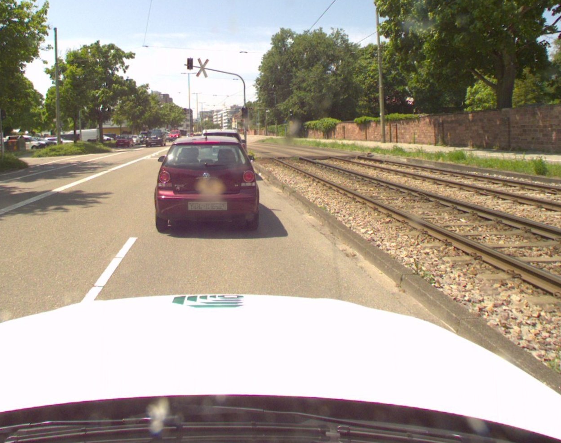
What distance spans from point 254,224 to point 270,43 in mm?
70343

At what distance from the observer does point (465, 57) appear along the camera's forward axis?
963 inches

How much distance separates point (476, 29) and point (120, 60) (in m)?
40.3

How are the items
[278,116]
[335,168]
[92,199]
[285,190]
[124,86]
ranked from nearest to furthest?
[92,199], [285,190], [335,168], [124,86], [278,116]

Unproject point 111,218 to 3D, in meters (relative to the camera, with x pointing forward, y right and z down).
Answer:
(7.49, -3.00, -0.01)

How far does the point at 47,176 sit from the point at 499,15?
63.5 ft

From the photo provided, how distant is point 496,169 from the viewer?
14.6 metres

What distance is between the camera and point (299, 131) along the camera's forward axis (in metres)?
71.9

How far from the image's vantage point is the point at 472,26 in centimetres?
1891

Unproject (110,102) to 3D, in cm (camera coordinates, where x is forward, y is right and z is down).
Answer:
(4543, -1925, -1286)

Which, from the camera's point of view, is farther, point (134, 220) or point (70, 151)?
point (70, 151)

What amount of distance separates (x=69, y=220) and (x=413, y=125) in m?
29.9

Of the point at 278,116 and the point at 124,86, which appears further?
the point at 278,116

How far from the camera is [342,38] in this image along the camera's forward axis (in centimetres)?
6756

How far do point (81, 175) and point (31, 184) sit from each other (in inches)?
114

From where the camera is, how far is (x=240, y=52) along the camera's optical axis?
22.6 metres

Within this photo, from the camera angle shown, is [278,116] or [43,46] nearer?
[43,46]

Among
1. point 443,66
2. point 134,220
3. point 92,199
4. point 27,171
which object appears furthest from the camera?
point 443,66

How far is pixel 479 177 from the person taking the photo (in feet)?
46.0

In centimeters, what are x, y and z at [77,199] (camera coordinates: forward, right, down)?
(940, -461, -41)

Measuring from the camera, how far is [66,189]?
11.1m

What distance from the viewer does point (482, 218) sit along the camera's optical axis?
27.6 feet

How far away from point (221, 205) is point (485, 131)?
22.4 m
